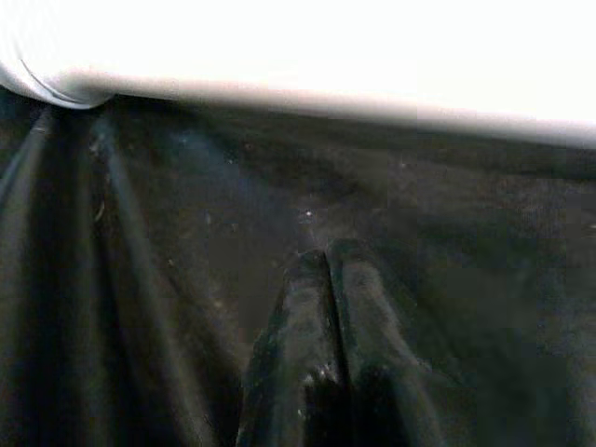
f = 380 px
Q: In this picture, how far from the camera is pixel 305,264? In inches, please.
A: That's 2.6in.
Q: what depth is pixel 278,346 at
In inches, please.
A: 2.1in from the camera.
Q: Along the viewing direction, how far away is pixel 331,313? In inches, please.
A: Looks like 2.7in.
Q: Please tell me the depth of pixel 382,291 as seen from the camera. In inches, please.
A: Roughly 2.7in.
